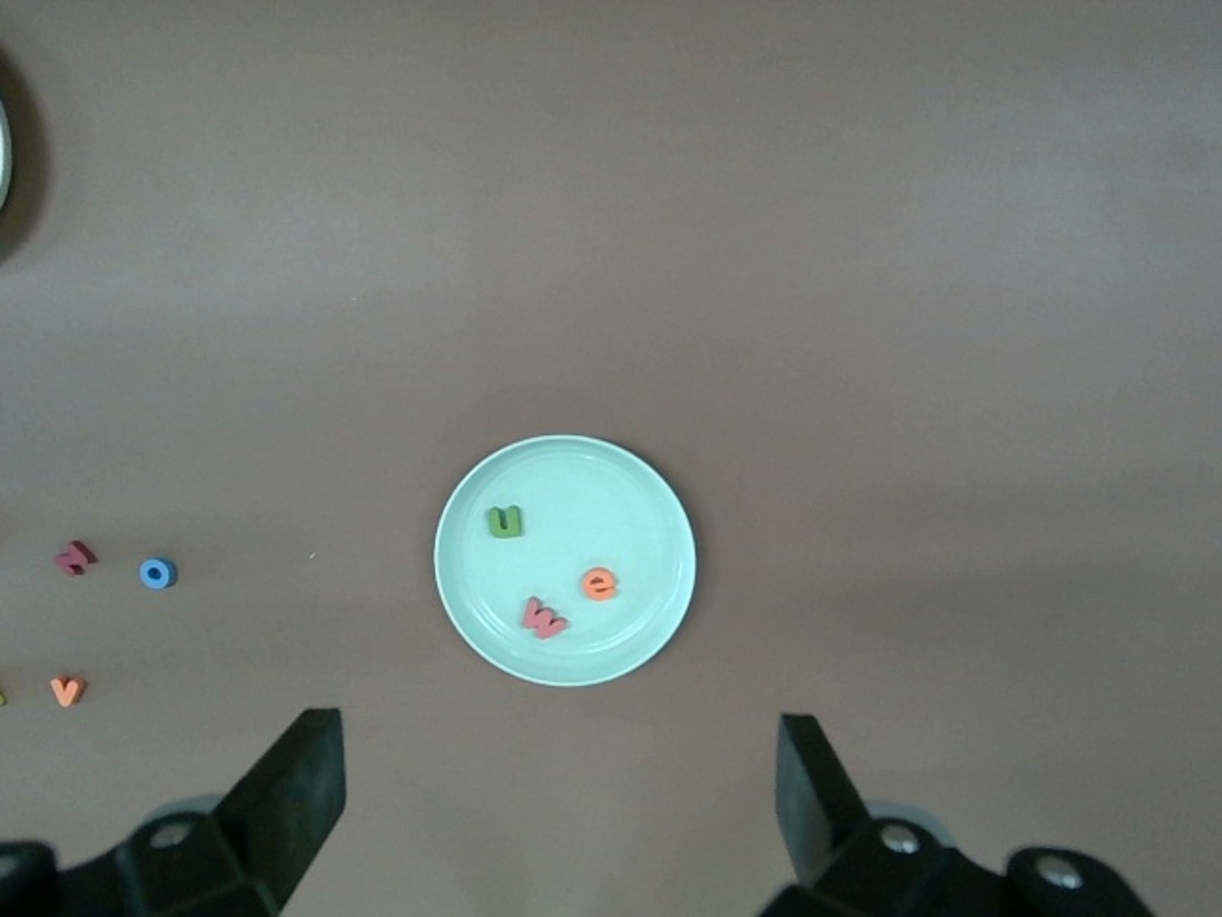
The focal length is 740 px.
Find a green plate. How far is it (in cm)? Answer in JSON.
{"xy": [573, 501], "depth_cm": 57.1}
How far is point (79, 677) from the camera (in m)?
0.628
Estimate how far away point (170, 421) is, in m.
0.582
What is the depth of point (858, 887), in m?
0.095
